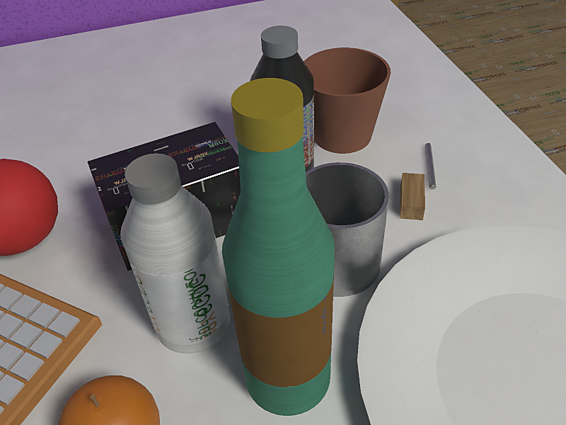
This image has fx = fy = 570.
Question: What distance separates the cup located at <347, 112> from the camera?
Answer: Judging by eye, the cup located at <347, 112> is 20.5 inches from the camera.

Question: Length of the straight line joining the block located at <412, 196> and the cup located at <347, 112>?
Answer: The distance from the block located at <412, 196> to the cup located at <347, 112> is 3.9 inches.

Question: Could you work out the distance between the spot at pixel <36, 344> and the bottle located at <174, 256>?
Answer: The Euclidean distance from the spot at pixel <36, 344> to the bottle located at <174, 256> measures 5.8 inches.

Question: Using depth, how far is the spot at pixel <450, 117> from the spot at pixel <377, 34>?
Answer: Between the spot at pixel <450, 117> and the spot at pixel <377, 34>, the distance is 7.6 inches.

Question: I want to know how far the spot at pixel <492, 274> is from the spot at pixel <473, 52>.
Answer: The straight-line distance between the spot at pixel <492, 274> and the spot at pixel <473, 52> is 83.9 inches.

